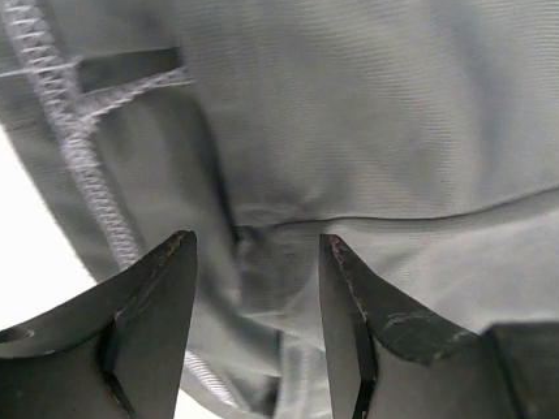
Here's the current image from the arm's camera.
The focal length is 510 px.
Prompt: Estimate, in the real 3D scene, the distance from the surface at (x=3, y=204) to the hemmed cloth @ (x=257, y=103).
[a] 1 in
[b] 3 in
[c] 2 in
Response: b

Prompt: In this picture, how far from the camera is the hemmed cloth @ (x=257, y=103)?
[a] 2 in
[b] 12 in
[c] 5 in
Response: c

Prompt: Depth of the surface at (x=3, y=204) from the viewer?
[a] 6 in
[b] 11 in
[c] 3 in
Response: a

